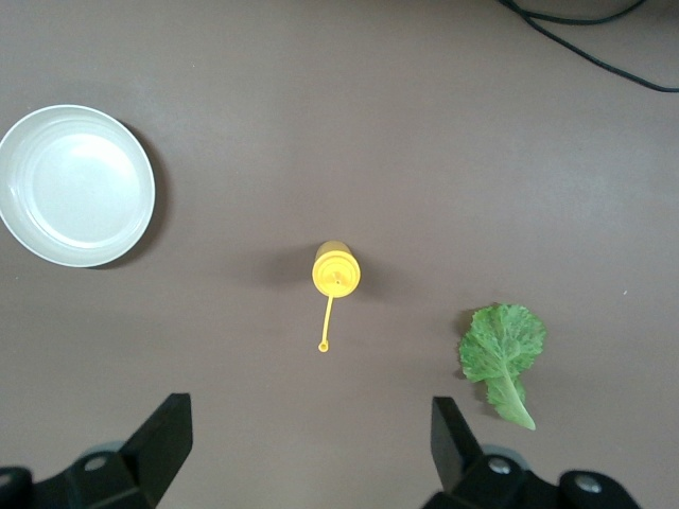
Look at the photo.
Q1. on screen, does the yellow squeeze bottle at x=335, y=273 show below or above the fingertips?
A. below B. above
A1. B. above

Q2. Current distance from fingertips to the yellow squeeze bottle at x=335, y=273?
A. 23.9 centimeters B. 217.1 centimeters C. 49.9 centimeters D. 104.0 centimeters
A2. A. 23.9 centimeters

